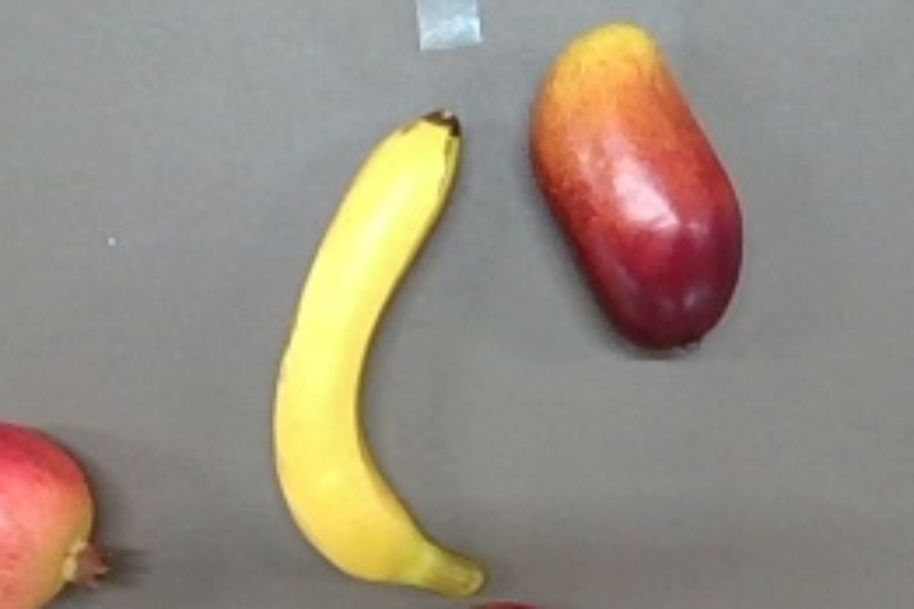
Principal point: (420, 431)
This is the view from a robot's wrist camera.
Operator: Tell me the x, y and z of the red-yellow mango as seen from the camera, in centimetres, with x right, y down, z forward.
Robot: (7.8, -8.7, 48.4)
